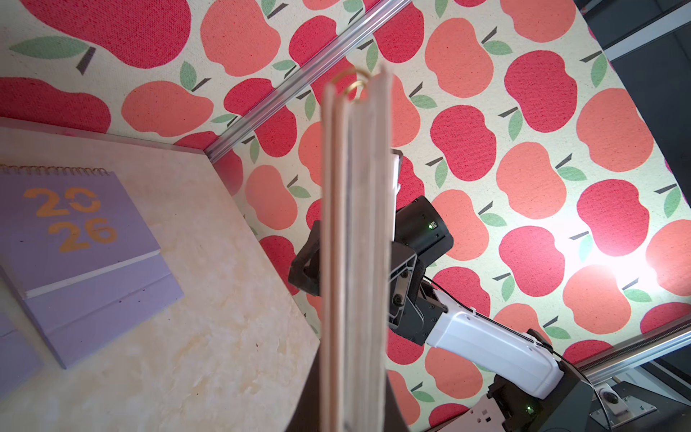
<question>Roughly how far is pixel (520, 100) from pixel (414, 13) in the actual scene in centimetres? Digits only.</question>
<answer>33.3</answer>
<question>what is distance of pixel (69, 71) to the camera
[centimetres] Digits only.</question>
<answer>32.5</answer>
<question>What's the z-distance of pixel (414, 13) from the camera in centimetres? Digits only.</question>
<answer>60.9</answer>
<question>Estimate the distance that separates pixel (69, 71) and pixel (595, 65). [centimetres] Digits only.</question>
<answer>100.0</answer>
<question>For this image, determine the depth of pixel (493, 113). [centimetres] Digits only.</question>
<answer>60.4</answer>
